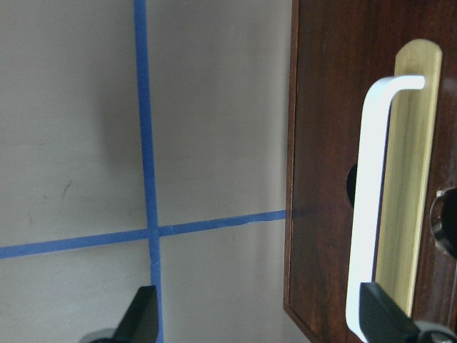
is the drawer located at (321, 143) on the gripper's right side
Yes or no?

yes

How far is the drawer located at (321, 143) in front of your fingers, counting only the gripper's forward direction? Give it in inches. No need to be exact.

about 6 inches

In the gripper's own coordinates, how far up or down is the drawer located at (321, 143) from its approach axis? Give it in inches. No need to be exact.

up by 3 inches

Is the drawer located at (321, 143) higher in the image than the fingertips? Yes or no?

yes

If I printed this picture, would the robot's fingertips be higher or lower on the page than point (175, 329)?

higher

